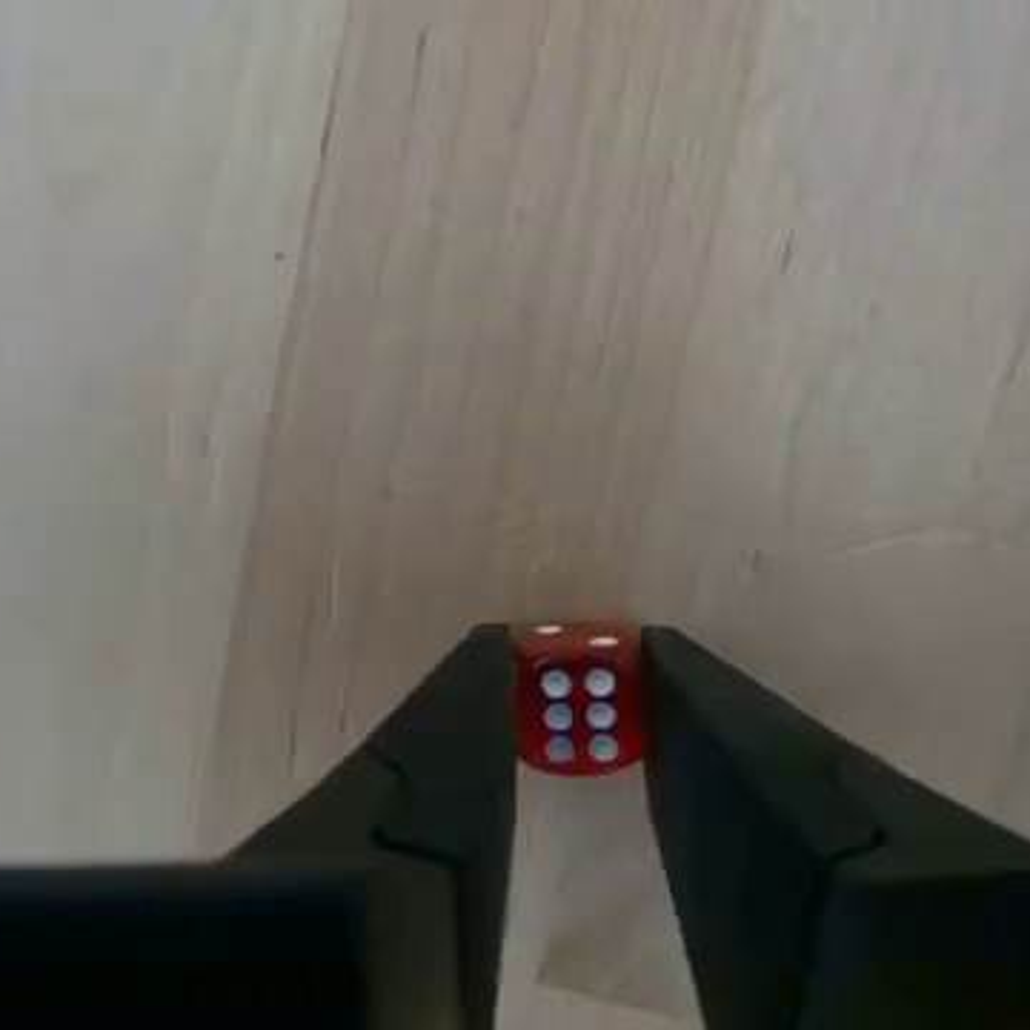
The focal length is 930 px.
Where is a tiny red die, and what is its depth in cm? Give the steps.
Location: (579, 702)
Opposite edges: (580, 625), (580, 773)
Apparent span = 773 − 625 = 148 px
Physical span ≈ 1.6 cm
Distance from the camera = focal length × physical span / apparent span = 930 × 1.6 / 148 = 10.1 cm
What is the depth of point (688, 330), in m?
0.102
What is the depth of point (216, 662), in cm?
11.2
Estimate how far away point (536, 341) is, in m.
0.104
